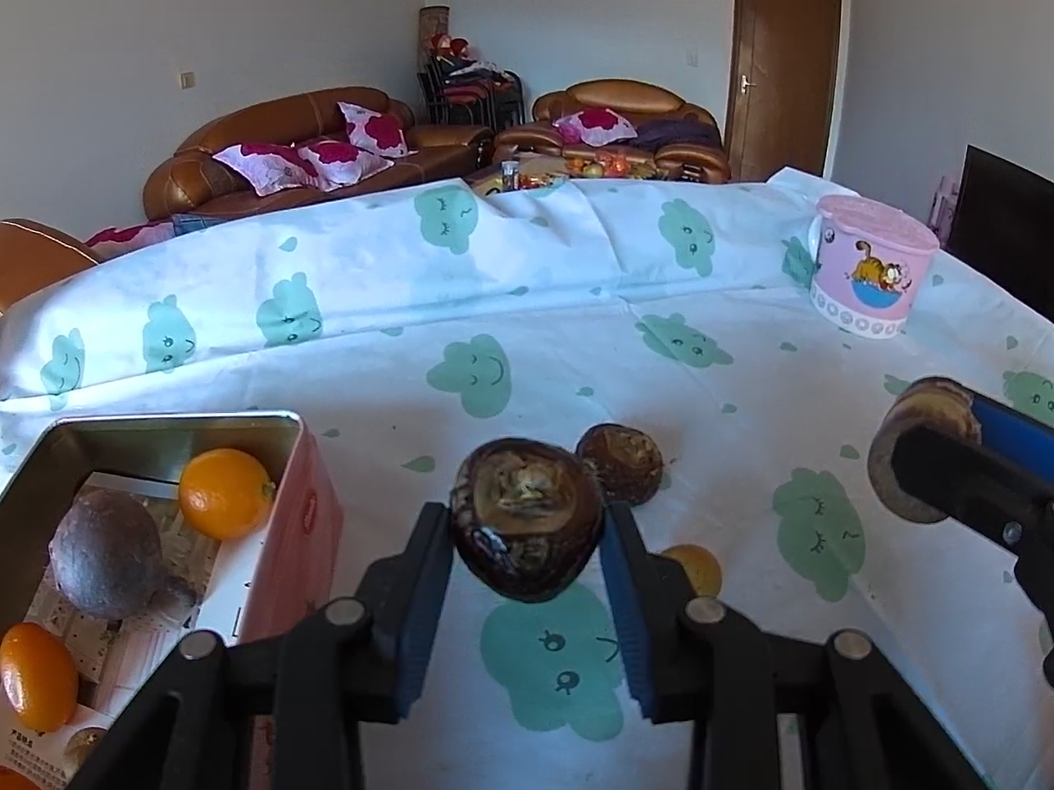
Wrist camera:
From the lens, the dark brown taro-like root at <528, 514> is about 0.11 meters away.
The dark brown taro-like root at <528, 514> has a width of 0.04 meters.
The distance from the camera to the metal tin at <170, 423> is 0.17 meters.
